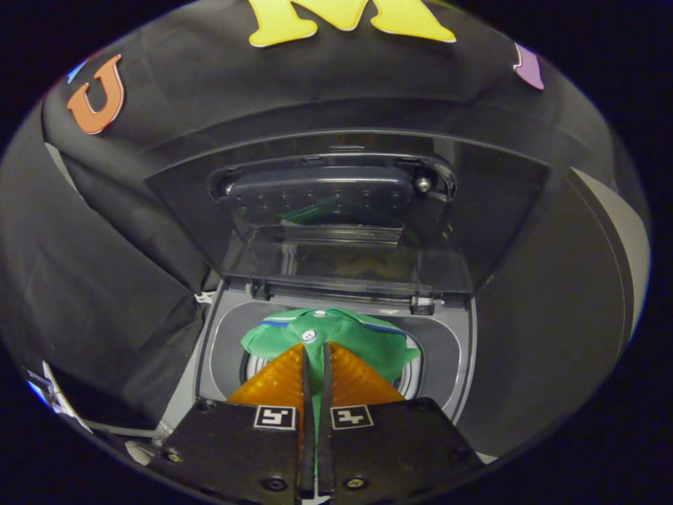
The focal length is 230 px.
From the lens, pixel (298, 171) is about 14.5 cm away.
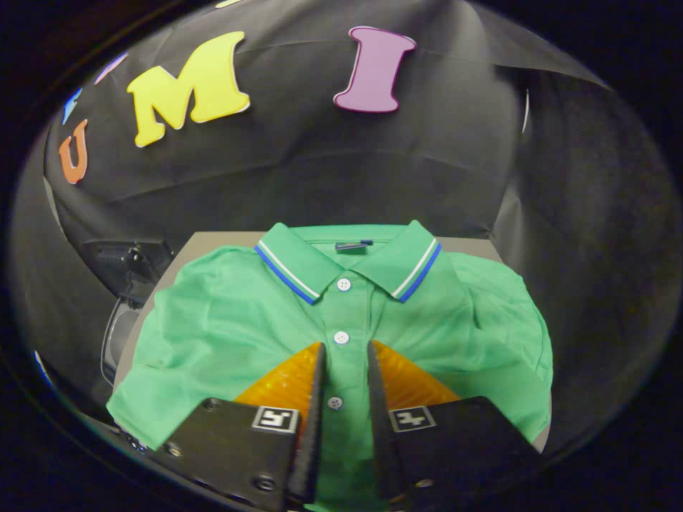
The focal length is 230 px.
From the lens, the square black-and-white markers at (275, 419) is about 5.4 cm away.
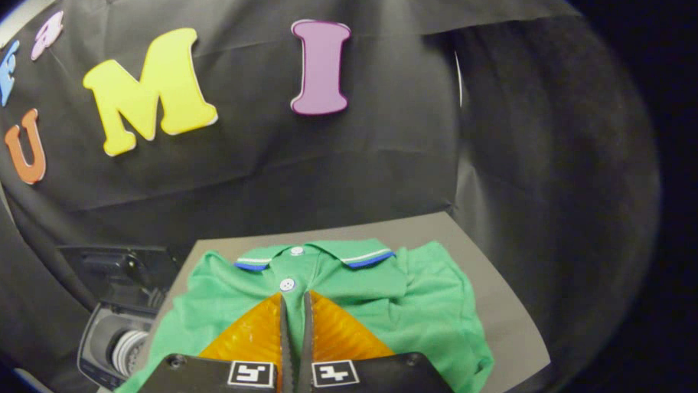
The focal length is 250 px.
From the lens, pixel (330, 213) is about 77.1 cm away.
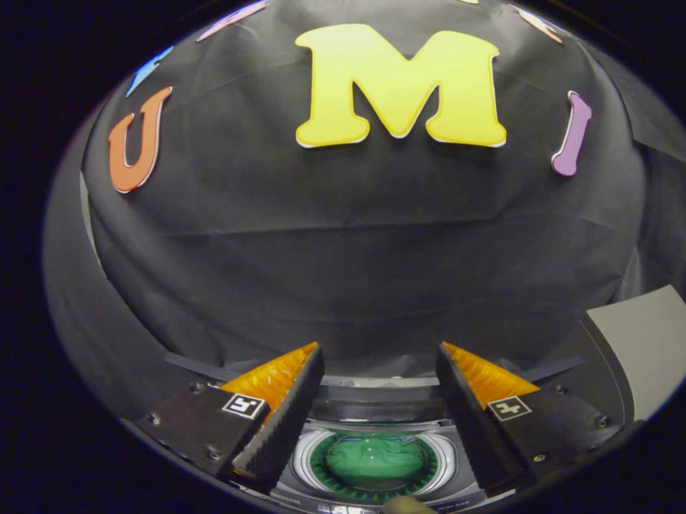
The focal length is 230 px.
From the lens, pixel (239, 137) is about 33.9 cm away.
